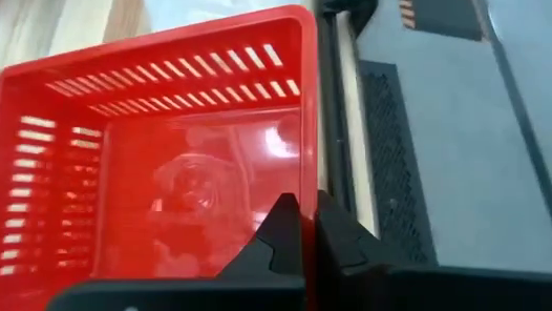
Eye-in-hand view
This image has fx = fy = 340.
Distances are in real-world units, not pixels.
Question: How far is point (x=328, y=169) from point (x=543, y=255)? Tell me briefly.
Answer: My estimate is 1.56 metres.

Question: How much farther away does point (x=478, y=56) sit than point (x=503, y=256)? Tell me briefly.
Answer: by 0.49 metres

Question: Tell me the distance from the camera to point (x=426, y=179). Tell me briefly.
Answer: Approximately 1.41 metres.

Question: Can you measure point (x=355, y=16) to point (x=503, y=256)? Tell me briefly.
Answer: Straight line: 1.37 metres.

